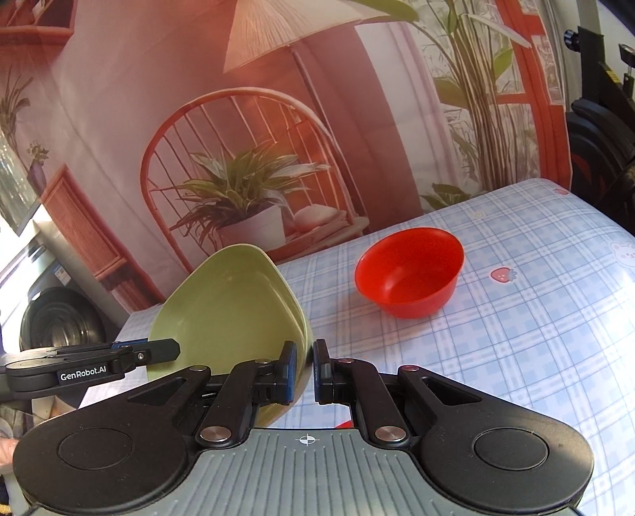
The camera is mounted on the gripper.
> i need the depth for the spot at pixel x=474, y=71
approximately 35.3 centimetres
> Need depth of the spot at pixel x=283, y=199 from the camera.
approximately 54.8 centimetres
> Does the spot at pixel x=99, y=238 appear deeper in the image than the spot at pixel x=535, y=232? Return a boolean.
true
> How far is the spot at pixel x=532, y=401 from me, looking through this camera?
approximately 16.9 centimetres
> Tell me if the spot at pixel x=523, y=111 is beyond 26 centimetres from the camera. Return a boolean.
true
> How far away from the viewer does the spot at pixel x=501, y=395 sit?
approximately 18.9 centimetres
